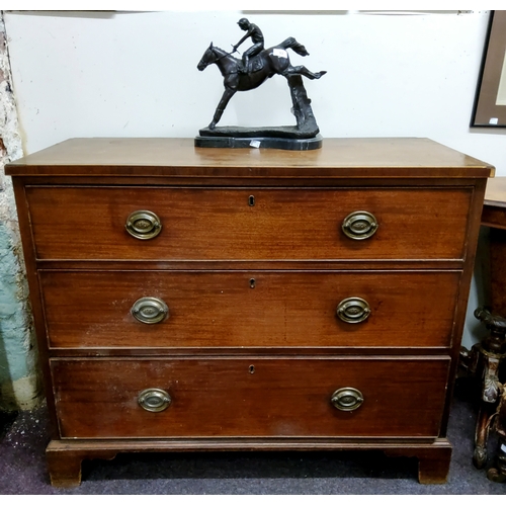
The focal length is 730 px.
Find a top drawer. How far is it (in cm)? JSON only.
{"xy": [248, 223], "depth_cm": 162.3}
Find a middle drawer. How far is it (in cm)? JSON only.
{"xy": [249, 310], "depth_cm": 169.9}
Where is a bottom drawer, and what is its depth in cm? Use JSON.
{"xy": [248, 397], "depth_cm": 178.1}
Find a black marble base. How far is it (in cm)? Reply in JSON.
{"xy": [259, 142], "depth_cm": 179.4}
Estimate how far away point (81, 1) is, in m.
1.906
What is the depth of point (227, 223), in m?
1.623
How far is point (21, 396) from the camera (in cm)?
216.3
